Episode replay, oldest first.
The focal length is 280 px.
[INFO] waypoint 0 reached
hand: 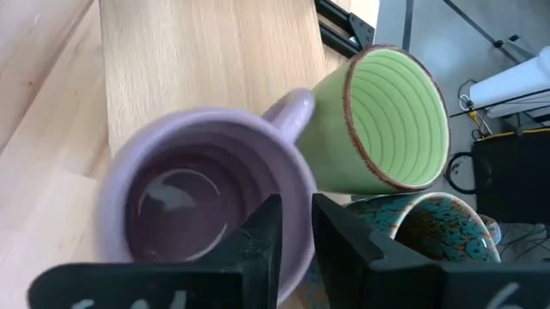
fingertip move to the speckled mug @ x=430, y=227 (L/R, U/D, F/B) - Right: 3.6 in; down: 2.0 in; forward: 2.1 in
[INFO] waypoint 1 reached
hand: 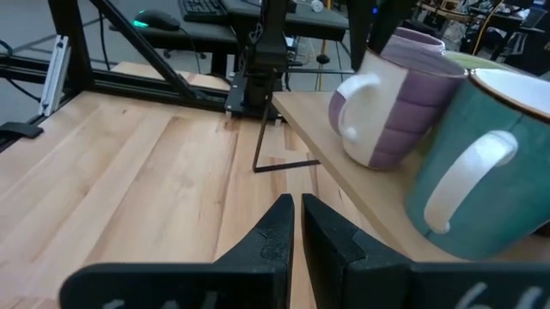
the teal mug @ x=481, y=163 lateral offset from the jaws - Right: 4.0 in
